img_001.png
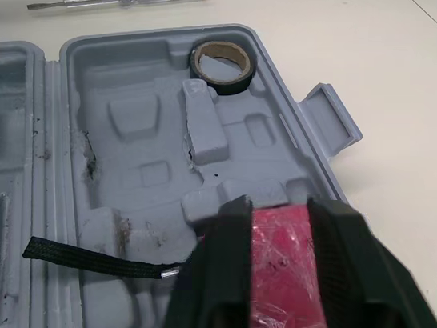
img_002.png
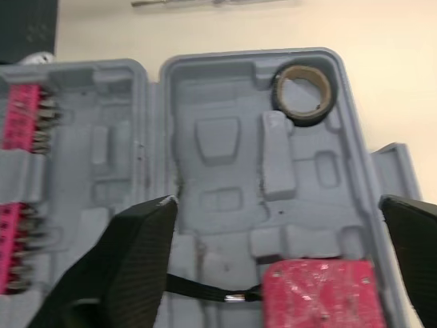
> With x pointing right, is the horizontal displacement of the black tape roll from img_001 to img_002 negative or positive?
positive
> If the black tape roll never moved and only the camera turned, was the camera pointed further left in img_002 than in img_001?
yes
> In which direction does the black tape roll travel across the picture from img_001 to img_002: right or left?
right
